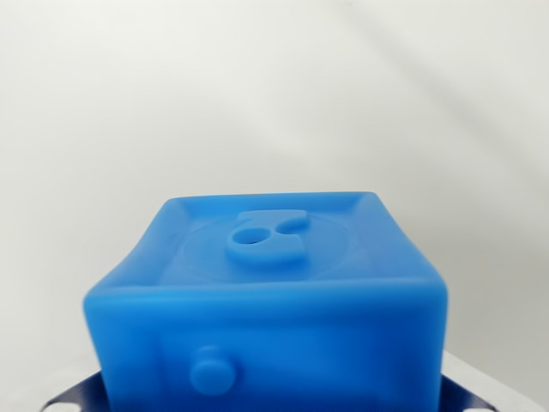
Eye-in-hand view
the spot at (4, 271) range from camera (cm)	25.4
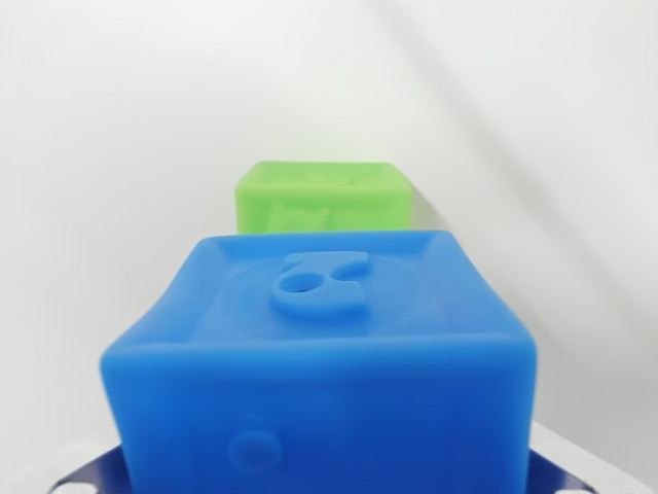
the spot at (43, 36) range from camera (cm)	19.2
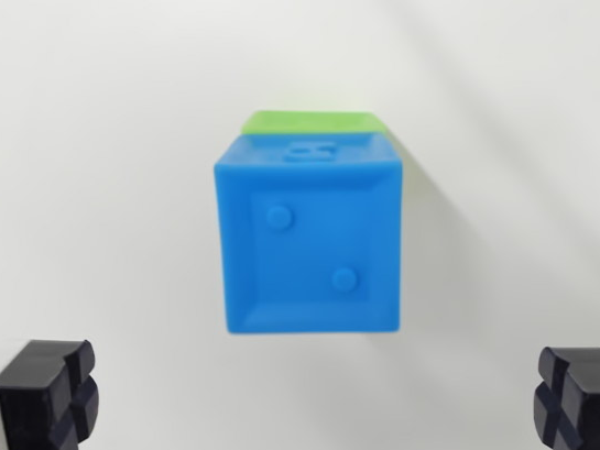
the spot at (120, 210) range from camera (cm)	27.2
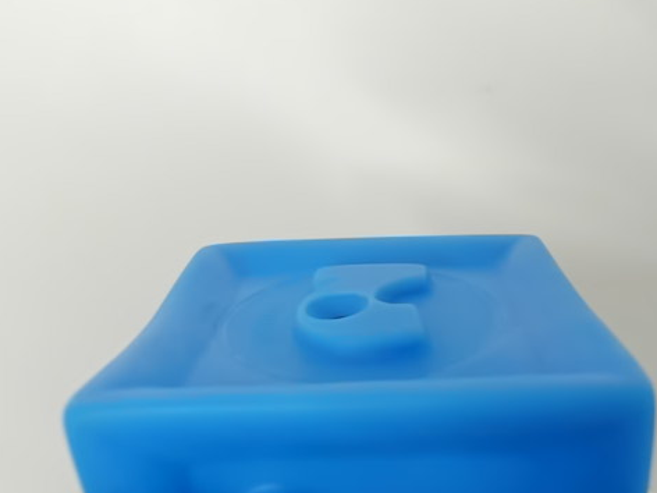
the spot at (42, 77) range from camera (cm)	20.6
